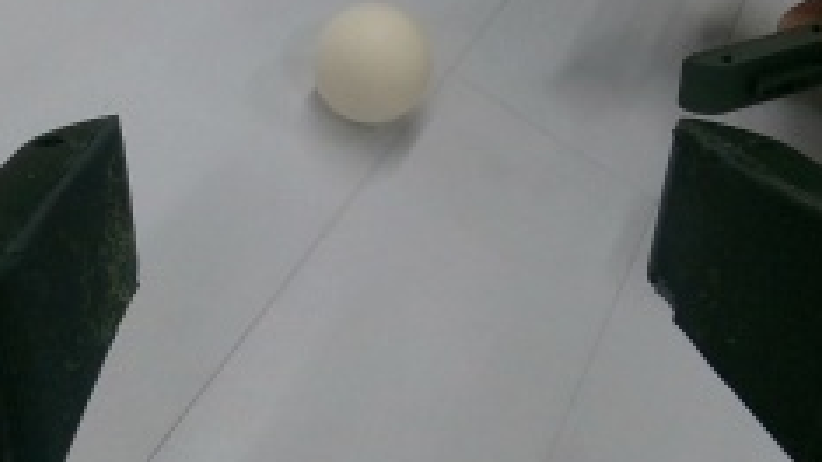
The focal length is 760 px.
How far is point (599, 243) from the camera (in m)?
0.27
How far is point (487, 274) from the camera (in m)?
0.25
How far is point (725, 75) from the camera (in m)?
0.23
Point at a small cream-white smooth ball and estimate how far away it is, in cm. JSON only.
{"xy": [376, 61], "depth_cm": 24.4}
